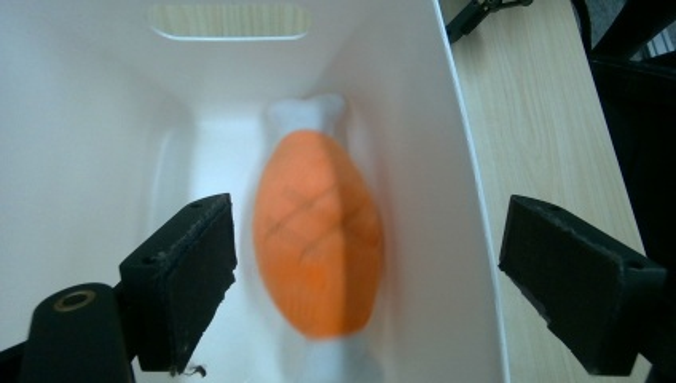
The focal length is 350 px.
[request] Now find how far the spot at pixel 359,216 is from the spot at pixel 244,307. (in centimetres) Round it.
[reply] ~10 centimetres
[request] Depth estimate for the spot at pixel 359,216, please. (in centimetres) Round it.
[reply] ~21 centimetres
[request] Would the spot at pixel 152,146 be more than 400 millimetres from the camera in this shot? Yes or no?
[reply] no
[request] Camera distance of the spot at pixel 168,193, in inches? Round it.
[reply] ~10 inches
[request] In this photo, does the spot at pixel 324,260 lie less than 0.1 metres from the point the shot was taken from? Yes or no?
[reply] no
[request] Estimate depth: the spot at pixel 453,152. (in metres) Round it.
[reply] ~0.13 metres
